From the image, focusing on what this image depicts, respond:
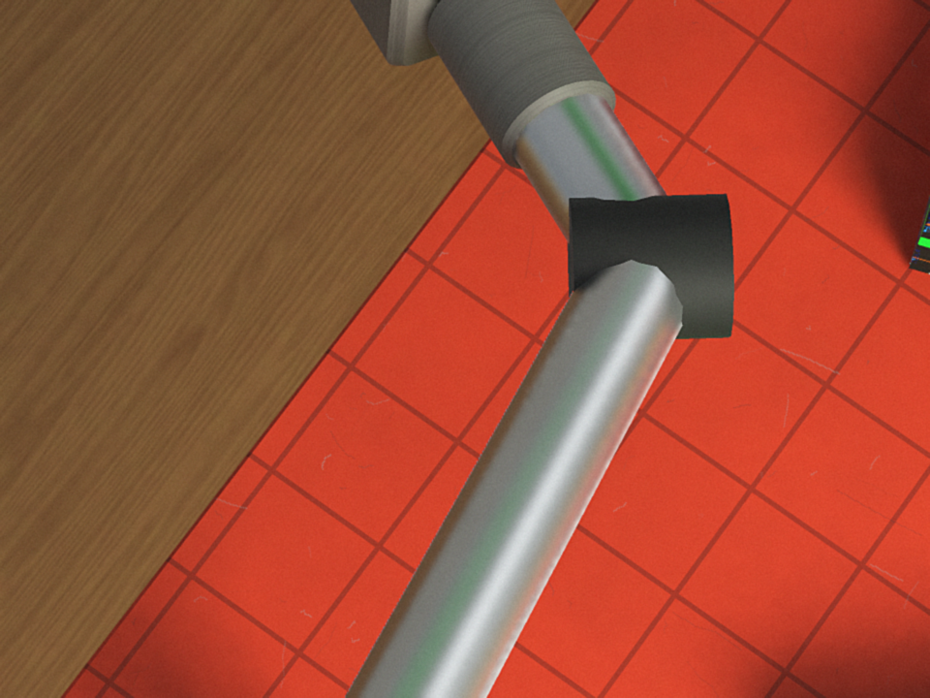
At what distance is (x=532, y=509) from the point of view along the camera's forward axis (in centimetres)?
120.3

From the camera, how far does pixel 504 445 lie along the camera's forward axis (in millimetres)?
1223

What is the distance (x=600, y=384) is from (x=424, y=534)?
33.6cm

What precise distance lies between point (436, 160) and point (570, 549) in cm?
89.5

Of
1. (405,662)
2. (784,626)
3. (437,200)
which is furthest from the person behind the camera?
(437,200)

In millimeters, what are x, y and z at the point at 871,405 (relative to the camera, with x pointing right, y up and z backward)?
(183, -26, -1584)

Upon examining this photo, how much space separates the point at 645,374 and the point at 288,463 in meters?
0.346

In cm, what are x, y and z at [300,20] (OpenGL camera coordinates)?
(-11.5, 23.0, -245.9)

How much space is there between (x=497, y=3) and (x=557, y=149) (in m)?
0.067

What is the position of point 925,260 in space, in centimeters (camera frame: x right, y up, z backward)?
(20.8, 4.0, -158.5)

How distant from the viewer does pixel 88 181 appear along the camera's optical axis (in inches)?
95.49

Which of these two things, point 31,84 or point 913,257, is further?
point 31,84

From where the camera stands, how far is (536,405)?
4.052 ft

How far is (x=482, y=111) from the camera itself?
134.4 cm

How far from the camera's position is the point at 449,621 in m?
1.165

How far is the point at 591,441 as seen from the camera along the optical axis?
4.040 feet

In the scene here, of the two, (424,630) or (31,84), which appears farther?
(31,84)

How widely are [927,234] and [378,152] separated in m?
0.923

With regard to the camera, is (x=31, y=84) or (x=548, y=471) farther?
(x=31, y=84)

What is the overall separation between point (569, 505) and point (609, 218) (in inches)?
5.04

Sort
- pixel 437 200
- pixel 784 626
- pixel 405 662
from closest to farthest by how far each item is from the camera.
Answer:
pixel 405 662 → pixel 784 626 → pixel 437 200

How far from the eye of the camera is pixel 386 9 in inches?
53.76

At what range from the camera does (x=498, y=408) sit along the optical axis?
158.4cm
